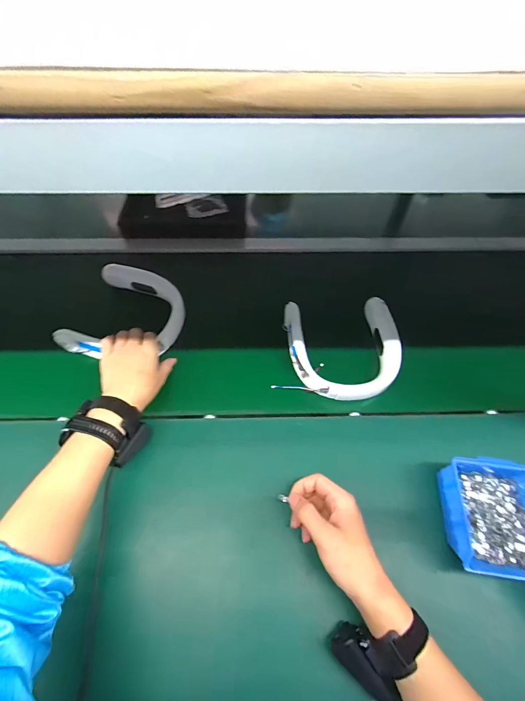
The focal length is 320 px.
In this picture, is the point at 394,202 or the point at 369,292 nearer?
the point at 369,292

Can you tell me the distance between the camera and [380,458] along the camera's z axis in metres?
0.696

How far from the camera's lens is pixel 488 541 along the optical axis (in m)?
0.433

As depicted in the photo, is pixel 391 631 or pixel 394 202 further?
pixel 394 202

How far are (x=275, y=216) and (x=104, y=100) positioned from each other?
5.235 feet

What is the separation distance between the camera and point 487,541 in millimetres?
433

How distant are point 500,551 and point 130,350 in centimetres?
60.1

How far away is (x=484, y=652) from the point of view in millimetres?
420

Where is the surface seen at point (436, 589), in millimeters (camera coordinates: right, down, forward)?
(254, 348, 467)

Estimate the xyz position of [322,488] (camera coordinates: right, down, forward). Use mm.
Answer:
(78, 181, 419)

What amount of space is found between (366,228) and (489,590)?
4.320 feet

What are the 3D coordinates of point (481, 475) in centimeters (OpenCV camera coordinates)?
(33.4, 19.0, 48.7)

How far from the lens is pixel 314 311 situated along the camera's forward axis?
873mm

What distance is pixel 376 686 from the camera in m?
0.351

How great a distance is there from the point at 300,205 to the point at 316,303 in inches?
35.33

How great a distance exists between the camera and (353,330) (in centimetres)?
79.7

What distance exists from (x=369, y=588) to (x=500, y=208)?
1200 millimetres

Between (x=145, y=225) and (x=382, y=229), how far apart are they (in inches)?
39.06

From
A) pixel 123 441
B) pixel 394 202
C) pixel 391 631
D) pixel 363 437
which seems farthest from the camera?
pixel 394 202

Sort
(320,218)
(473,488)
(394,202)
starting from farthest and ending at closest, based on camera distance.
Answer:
(320,218)
(394,202)
(473,488)

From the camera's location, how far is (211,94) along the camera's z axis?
156mm

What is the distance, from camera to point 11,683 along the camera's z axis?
0.239 metres

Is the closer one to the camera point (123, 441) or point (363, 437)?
point (123, 441)
